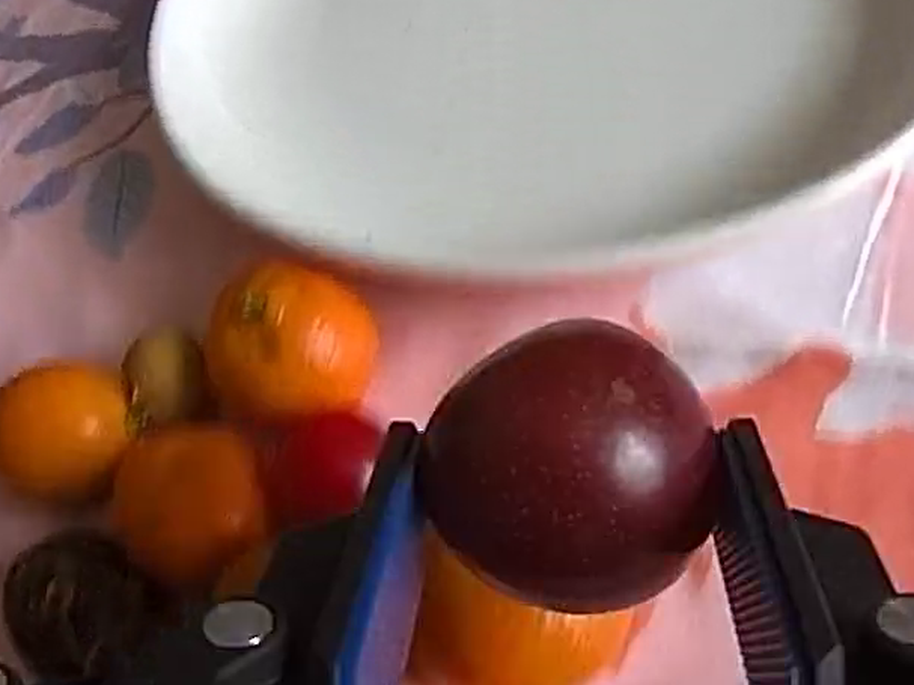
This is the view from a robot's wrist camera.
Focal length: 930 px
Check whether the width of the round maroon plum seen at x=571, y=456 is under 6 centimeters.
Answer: yes
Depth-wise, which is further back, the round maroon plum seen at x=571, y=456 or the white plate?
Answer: white plate
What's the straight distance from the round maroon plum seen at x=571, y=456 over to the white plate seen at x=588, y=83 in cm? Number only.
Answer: 17
